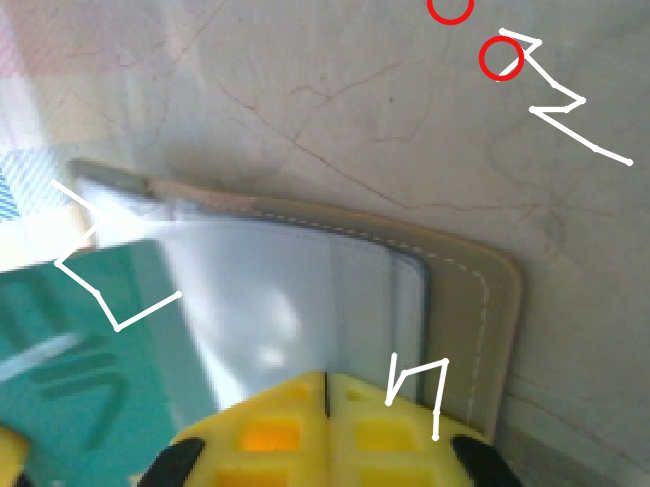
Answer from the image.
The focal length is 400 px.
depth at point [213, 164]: 11 cm
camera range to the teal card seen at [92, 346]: 11 cm
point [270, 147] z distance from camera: 9 cm
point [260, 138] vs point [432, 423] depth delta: 3 cm
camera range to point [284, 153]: 9 cm
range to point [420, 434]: 7 cm
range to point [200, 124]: 11 cm
